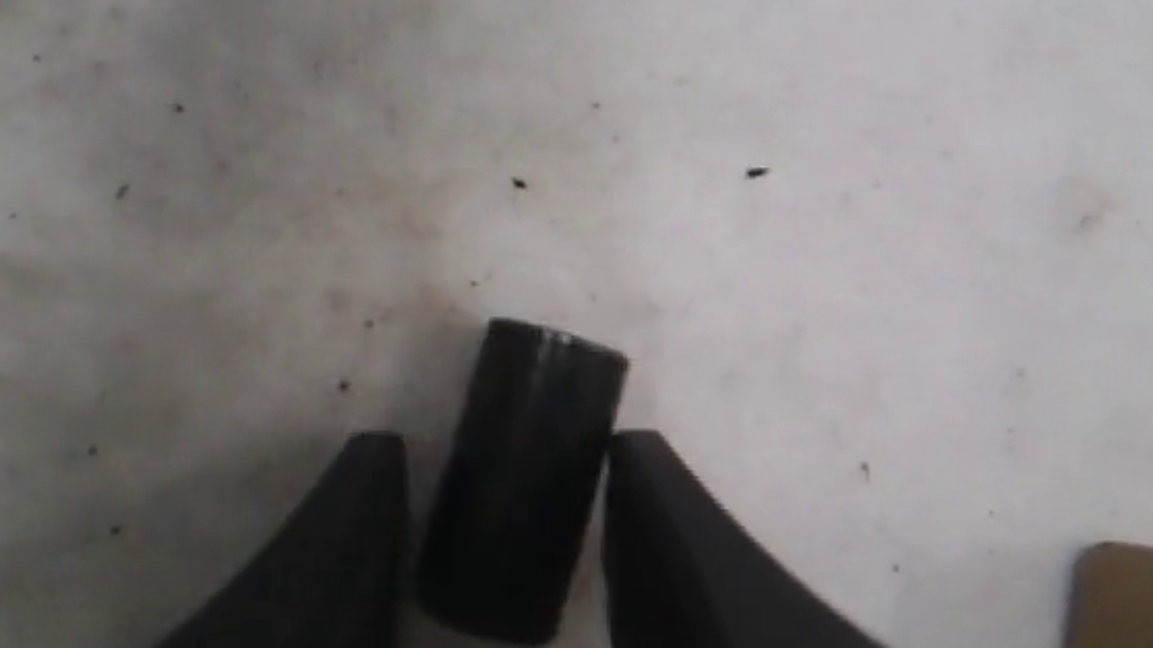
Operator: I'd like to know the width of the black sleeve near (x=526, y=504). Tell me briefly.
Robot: About 1.7 cm across.
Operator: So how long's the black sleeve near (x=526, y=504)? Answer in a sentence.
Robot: I'd put the black sleeve near (x=526, y=504) at 3.4 cm.
